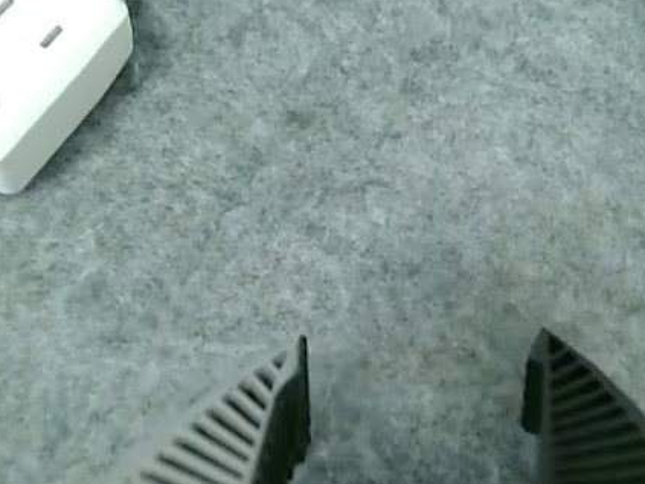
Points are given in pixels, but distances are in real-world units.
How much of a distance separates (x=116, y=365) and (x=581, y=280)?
107mm

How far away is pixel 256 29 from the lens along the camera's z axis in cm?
16.6

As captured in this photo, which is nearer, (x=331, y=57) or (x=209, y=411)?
(x=209, y=411)

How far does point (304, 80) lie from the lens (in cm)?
16.5

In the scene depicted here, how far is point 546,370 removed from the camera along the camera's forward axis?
0.118 meters

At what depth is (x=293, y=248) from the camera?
154mm

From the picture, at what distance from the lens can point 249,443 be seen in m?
0.097

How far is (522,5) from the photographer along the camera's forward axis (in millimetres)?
183

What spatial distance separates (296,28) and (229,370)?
8.3 cm

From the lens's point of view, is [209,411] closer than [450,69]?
Yes

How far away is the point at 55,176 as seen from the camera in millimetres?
149

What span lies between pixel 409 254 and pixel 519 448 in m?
0.050

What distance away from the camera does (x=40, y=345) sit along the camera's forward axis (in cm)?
14.0

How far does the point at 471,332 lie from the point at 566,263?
0.031m

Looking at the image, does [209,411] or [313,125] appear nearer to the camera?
[209,411]

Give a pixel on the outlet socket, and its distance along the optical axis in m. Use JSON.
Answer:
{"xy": [8, 70], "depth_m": 0.136}

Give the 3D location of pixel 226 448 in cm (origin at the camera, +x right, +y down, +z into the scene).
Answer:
(-1.3, 2.8, 9.6)

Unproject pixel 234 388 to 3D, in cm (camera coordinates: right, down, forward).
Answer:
(-1.3, 2.2, 10.7)
